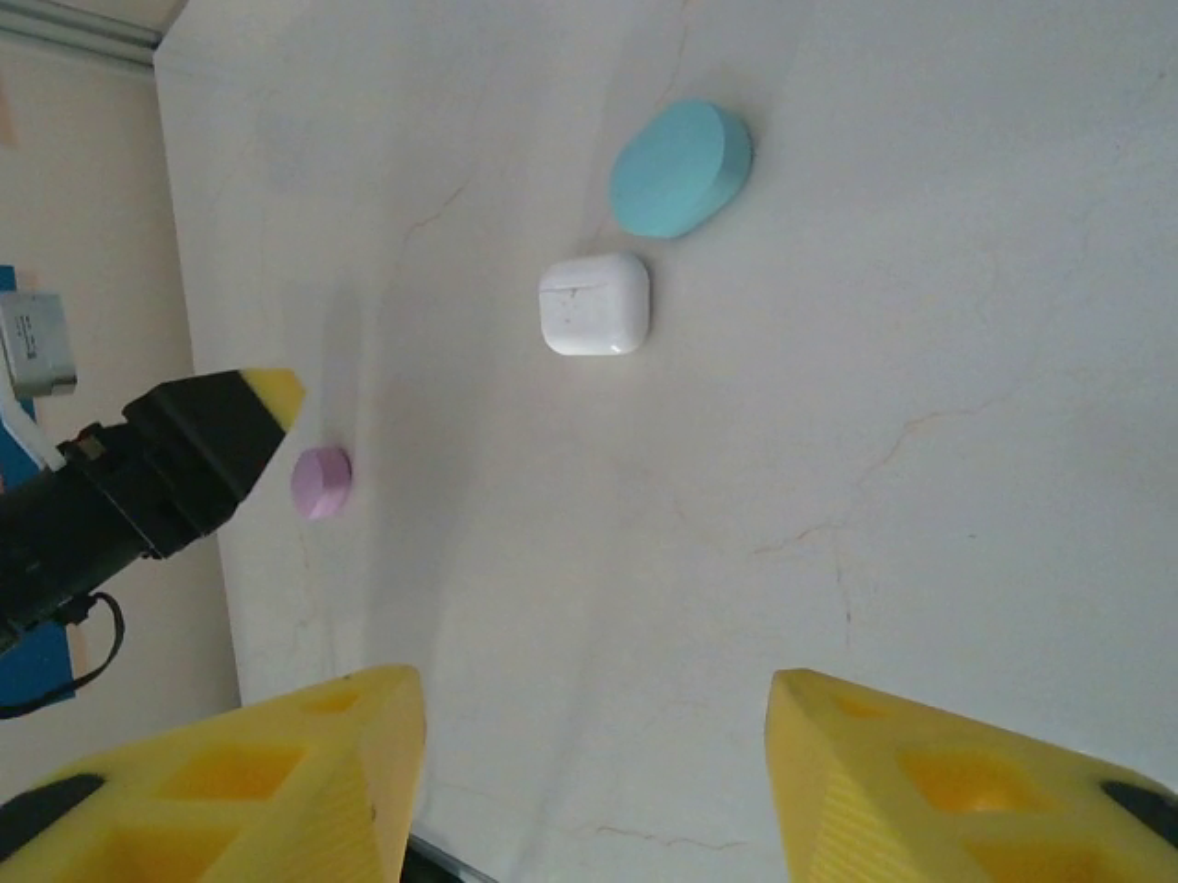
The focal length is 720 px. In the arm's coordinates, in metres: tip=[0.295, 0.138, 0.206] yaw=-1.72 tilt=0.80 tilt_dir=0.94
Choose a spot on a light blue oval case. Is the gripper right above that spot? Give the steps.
Light blue oval case: pixel (681, 170)
Where the gripper would land: (994, 493)
Offset right in the picture ≈ -0.107 m
Offset up in the picture ≈ 0.113 m
Picture right, in the arm's axes = (cos(yaw), sin(yaw)) = (cos(-1.72), sin(-1.72)) = (-0.149, -0.989)
Picture up, in the arm's axes = (-sin(yaw), cos(yaw)) = (0.989, -0.149)
Move = offset right × picture right + offset up × picture up = -0.107 × (-0.149, -0.989) + 0.113 × (0.989, -0.149) = (0.128, 0.089) m
Target = tip + move = (0.295, 0.138) + (0.128, 0.089) = (0.423, 0.227) m
Distance to move = √(0.128² + 0.089²) = 0.156 m
Lined up (within 0.02 m)? 0.156 ≥ 0.02, so no
